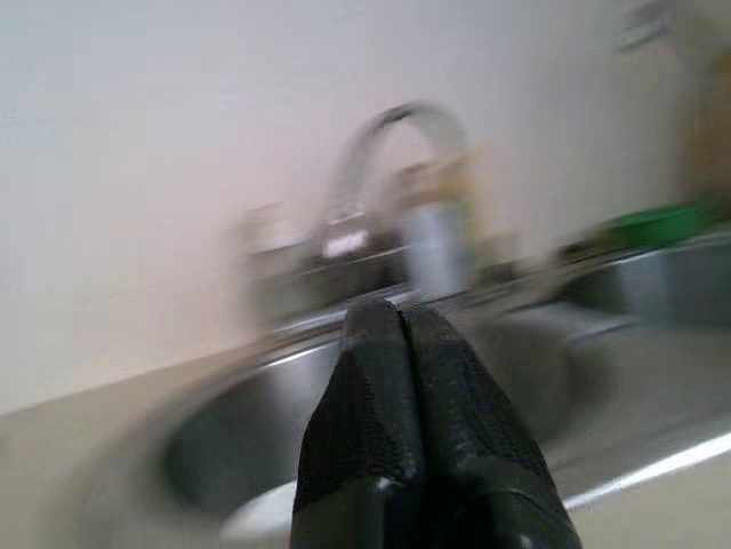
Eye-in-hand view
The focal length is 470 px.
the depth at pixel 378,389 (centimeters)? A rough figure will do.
6 centimeters
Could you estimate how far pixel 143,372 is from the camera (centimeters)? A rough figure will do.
62 centimeters
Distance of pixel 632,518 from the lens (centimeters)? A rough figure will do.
16 centimeters
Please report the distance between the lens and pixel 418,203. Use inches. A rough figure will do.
25 inches
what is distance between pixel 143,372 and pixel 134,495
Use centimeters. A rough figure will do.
36 centimeters
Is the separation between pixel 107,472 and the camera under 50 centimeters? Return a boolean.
True
